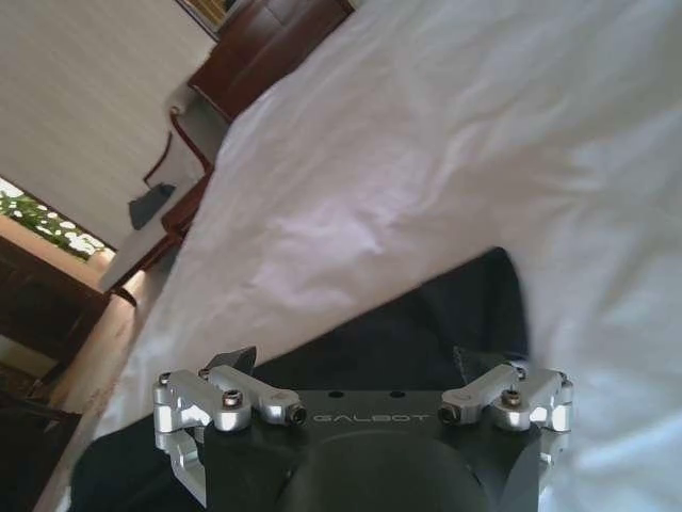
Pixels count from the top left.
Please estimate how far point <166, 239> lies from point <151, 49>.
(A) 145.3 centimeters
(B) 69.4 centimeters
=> A
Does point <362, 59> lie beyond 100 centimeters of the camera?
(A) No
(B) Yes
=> A
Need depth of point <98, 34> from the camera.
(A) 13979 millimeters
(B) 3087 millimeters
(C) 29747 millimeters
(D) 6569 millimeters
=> B
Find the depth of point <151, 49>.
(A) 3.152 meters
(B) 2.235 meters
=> A
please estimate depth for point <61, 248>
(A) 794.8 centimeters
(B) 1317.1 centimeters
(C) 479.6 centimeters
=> C
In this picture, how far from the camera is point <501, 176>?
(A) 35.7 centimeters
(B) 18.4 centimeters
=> A
